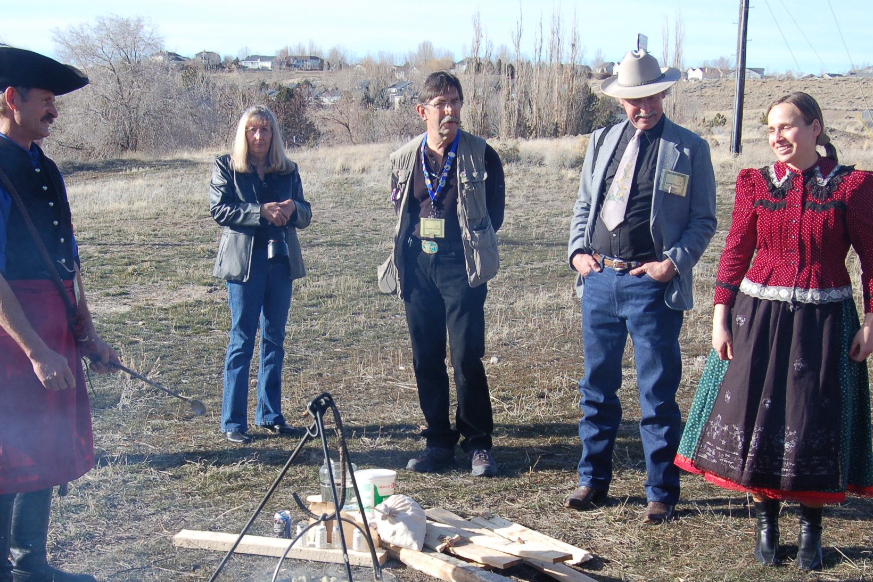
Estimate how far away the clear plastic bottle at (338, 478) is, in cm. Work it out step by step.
Edge pixels: (330, 459), (330, 502)
True span ≈ 21.8 cm
Span in the image = 502 - 459 = 43 px
Focal length ≈ 940 px
Depth = focal length × true span / span in the image = 940 × 21.8 / 43 = 476.6 cm
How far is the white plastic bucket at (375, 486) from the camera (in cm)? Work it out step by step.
Edge pixels: (353, 474), (396, 474)
True span ≈ 21.1 cm
Span in the image = 396 - 353 = 43 px
Depth = focal length × true span / span in the image = 940 × 21.1 / 43 = 461.3 cm
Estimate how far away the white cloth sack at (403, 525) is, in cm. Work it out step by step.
Edge pixels: (400, 494), (401, 547)
True span ≈ 25.3 cm
Span in the image = √((401 - 400)² + (547 - 494)²) = 53 px
Depth = focal length × true span / span in the image = 940 × 25.3 / 53 = 448.7 cm
